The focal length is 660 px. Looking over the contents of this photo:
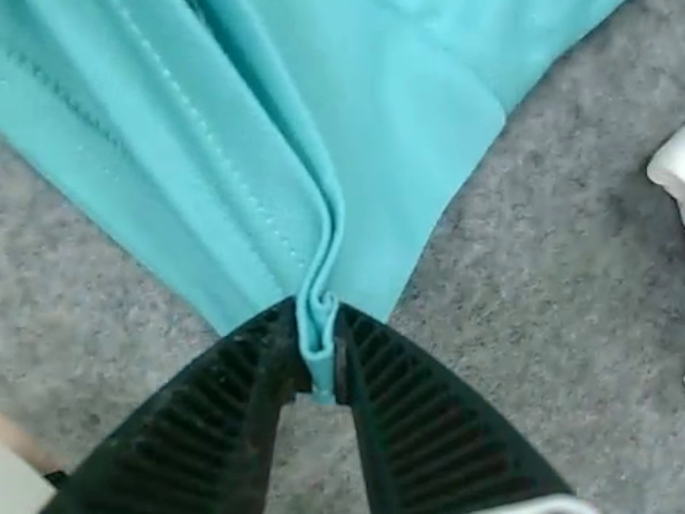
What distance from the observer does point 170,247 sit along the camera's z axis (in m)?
0.16

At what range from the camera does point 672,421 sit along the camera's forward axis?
0.747 ft

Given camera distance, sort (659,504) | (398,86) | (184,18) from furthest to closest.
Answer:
(659,504) → (398,86) → (184,18)

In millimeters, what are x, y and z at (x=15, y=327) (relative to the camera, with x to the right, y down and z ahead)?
(-78, 17, 161)

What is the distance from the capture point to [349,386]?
11.8 centimetres

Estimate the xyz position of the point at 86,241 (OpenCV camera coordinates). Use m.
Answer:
(-0.061, -0.004, 0.159)

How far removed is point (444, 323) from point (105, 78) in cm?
11.1

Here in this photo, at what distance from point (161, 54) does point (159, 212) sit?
3.6 centimetres

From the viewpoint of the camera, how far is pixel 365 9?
0.15 meters

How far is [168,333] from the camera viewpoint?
6.73 inches

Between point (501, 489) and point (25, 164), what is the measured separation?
12.3cm

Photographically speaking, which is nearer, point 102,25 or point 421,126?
point 102,25

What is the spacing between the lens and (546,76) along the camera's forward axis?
0.580ft

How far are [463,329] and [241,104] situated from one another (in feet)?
0.31

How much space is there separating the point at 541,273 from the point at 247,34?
0.358 feet

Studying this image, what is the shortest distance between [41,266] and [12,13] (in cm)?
5.7

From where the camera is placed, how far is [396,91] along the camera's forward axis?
0.523 feet

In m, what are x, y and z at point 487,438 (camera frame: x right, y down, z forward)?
(0.020, 0.026, 0.095)

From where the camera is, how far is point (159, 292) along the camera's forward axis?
0.549ft

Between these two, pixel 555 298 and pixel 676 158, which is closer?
pixel 676 158

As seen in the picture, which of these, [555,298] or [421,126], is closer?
[421,126]

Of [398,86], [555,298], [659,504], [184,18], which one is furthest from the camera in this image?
[659,504]

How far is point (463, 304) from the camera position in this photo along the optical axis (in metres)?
0.19
